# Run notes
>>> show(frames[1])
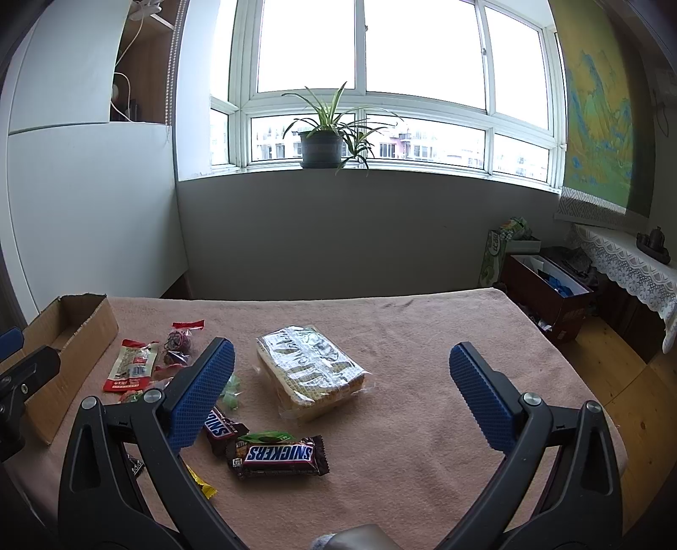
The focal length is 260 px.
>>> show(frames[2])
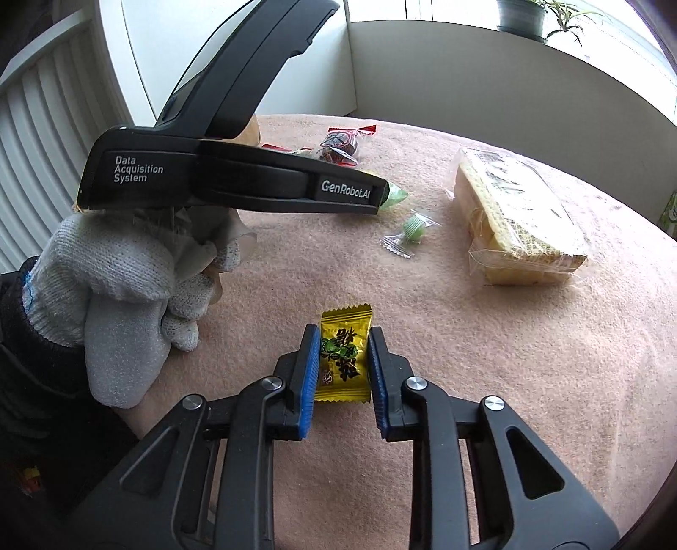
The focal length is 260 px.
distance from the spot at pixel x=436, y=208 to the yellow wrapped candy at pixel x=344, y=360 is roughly 14.2 cm
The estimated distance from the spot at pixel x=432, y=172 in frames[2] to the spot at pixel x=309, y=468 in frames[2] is 24.7 cm.
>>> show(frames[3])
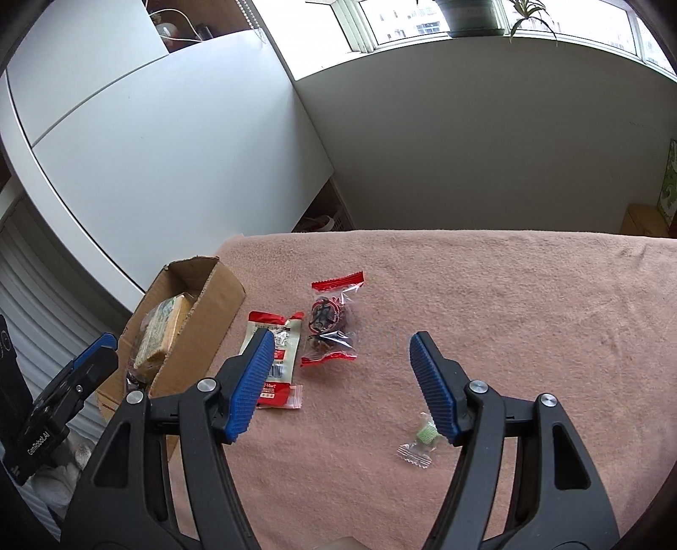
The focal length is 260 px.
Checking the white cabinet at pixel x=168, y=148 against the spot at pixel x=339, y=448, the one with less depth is the spot at pixel x=339, y=448.
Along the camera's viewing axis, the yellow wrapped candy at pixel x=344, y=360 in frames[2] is 10.8 cm out.
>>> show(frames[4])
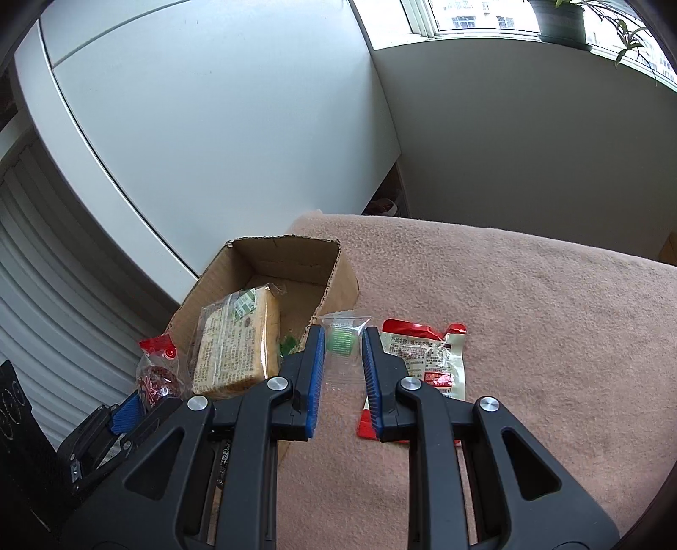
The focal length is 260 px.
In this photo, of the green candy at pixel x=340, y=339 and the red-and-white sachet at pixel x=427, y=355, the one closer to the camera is the green candy.
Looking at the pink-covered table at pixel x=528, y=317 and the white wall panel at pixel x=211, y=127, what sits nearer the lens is the pink-covered table.
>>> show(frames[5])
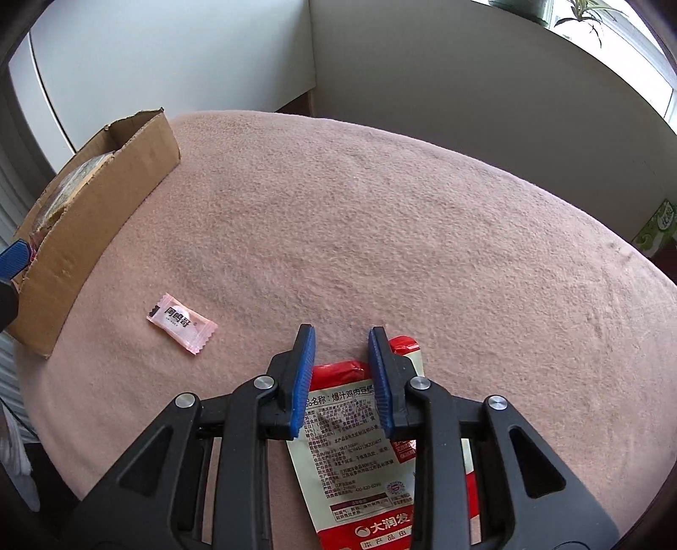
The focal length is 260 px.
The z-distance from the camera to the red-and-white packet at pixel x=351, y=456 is 9.3 cm.
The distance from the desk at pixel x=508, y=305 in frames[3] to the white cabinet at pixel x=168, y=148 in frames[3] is 52.8 cm.
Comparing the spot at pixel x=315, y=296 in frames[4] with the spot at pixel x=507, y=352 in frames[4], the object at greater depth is the spot at pixel x=315, y=296 in frames[4].
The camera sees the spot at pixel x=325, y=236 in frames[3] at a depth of 34.4 cm.
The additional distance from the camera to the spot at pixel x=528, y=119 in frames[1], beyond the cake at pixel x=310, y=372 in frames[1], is 109.6 cm.
